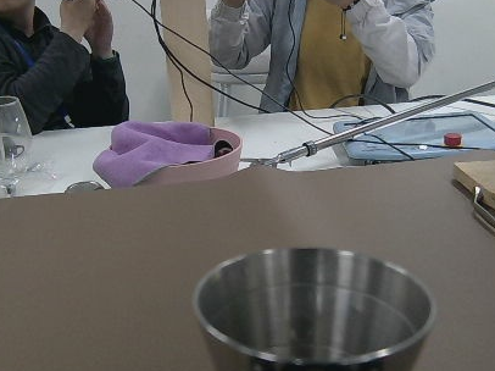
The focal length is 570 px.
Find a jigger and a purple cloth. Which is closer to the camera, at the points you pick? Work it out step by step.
Jigger: at (316, 332), depth ~ 13.0 cm
Purple cloth: at (145, 147), depth ~ 76.4 cm
Compare the depths: 13.0 < 76.4
Answer: jigger
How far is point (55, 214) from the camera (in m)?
0.594
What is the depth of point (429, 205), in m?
0.576
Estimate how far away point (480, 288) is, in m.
0.431
